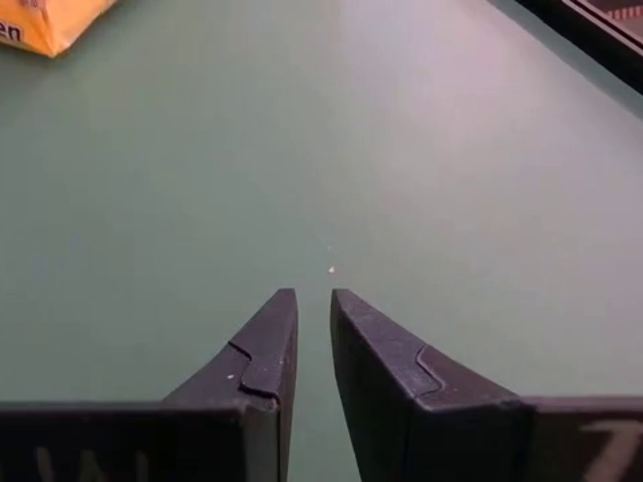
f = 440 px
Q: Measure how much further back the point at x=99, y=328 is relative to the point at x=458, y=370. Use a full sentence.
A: The depth of the point at x=99, y=328 minus the depth of the point at x=458, y=370 comes out to 55 millimetres.
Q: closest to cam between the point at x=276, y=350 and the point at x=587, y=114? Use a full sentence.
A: Of the point at x=276, y=350 and the point at x=587, y=114, the camera is closer to the point at x=276, y=350.
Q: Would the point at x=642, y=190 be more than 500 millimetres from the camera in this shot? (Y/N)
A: N
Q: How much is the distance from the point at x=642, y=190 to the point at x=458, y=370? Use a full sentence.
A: Measured in 3D, the distance from the point at x=642, y=190 to the point at x=458, y=370 is 201 millimetres.
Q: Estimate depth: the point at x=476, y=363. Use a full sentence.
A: From where the picture was taken, the point at x=476, y=363 is about 145 millimetres away.
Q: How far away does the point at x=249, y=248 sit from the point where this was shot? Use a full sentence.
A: The camera sees the point at x=249, y=248 at a depth of 151 millimetres.
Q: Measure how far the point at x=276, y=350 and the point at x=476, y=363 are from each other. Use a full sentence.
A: The straight-line distance between the point at x=276, y=350 and the point at x=476, y=363 is 95 millimetres.
